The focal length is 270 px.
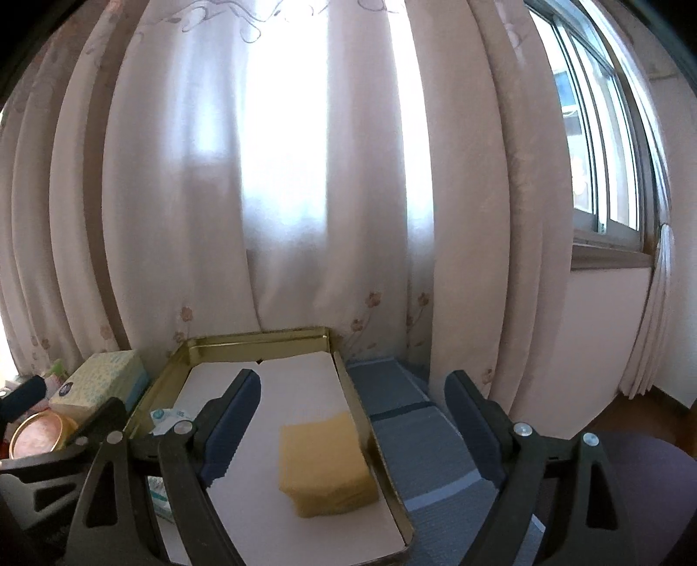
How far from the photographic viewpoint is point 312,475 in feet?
0.442

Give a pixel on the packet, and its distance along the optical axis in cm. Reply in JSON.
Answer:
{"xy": [168, 416], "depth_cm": 17.5}

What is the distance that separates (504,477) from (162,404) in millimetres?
284

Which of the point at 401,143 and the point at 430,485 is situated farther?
the point at 401,143

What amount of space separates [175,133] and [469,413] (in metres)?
0.344

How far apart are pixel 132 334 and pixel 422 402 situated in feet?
1.220

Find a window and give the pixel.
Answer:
[600,143]

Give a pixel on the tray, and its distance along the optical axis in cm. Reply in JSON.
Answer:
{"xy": [257, 337], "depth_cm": 32.6}

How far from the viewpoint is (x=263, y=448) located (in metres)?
0.199

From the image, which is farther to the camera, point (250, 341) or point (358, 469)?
point (250, 341)

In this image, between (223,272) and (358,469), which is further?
(223,272)

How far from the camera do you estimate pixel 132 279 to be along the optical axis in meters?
0.246

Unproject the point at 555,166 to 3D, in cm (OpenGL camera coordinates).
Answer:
(25.2, 16.5, -22.9)

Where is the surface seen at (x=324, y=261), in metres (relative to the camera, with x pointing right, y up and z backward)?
(-0.031, 0.044, -0.303)

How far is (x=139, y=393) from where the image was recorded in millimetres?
245

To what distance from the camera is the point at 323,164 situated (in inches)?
10.38

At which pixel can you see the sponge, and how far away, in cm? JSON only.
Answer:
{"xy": [324, 464], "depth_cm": 14.2}

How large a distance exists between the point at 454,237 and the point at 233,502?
28.1 centimetres

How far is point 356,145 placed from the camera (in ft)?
0.816

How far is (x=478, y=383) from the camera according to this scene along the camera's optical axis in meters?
0.233

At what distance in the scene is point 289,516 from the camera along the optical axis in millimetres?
134
